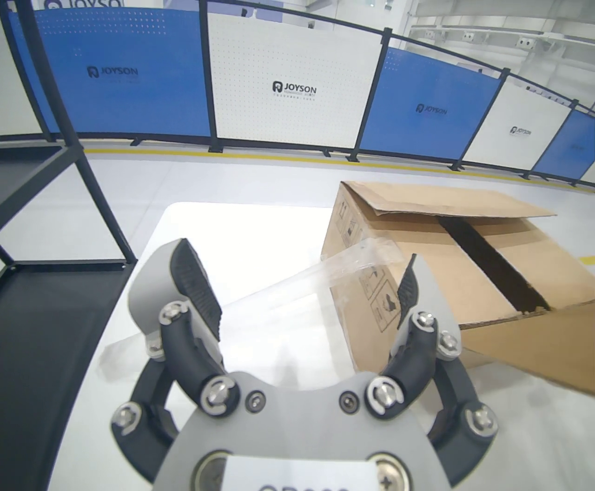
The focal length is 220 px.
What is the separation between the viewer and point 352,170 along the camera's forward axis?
2365 mm

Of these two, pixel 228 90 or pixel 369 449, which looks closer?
pixel 369 449

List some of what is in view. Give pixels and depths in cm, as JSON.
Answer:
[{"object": "box", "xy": [459, 273], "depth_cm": 22.9}]

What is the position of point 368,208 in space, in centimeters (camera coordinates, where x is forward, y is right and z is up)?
(28.8, 8.5, 4.9)

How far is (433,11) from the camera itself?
2.681 m

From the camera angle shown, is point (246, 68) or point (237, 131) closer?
point (246, 68)

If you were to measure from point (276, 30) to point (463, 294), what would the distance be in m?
2.360

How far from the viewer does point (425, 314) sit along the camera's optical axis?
3.49 inches

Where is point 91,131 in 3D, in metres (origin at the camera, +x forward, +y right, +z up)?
(1.917, -1.963, 1.058)

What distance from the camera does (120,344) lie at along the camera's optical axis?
10.35 inches

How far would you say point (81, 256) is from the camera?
111.1 cm

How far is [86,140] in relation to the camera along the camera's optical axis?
2007 millimetres

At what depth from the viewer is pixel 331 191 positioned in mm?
1976

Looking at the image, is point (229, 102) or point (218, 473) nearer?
point (218, 473)

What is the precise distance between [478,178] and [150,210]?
364.1 cm

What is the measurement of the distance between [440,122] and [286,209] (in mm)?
2858

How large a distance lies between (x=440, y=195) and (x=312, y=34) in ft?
7.296

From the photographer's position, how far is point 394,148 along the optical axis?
102.43 inches
